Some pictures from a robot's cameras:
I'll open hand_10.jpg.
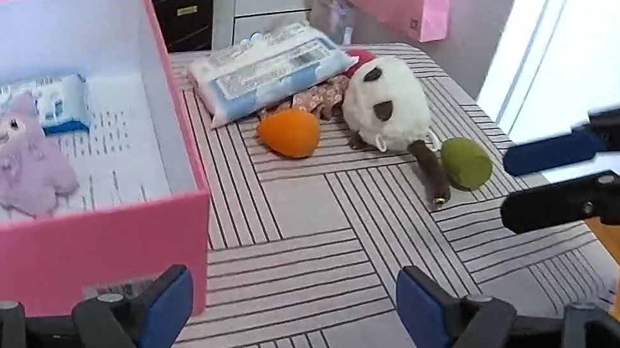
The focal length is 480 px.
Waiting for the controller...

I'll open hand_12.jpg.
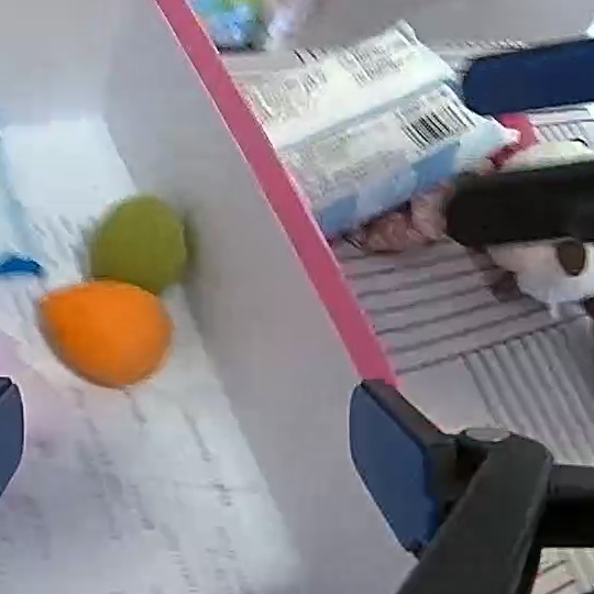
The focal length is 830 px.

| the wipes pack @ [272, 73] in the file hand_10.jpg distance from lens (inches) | 17.1 |
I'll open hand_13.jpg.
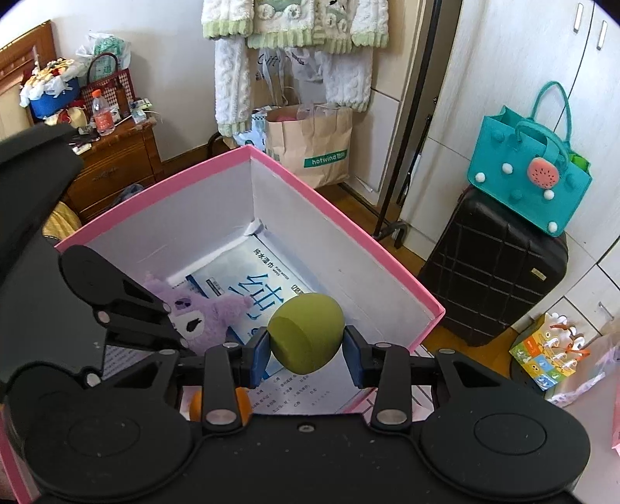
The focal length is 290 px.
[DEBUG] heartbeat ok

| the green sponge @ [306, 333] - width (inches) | 1.6 |
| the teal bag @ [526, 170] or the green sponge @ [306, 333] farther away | teal bag |
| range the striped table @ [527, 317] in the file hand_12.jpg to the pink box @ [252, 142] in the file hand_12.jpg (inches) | 8.6 |
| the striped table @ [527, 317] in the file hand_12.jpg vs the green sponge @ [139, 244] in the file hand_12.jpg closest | green sponge |
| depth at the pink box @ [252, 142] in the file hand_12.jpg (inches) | 11.2 |
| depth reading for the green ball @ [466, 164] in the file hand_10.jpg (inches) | 15.4 |
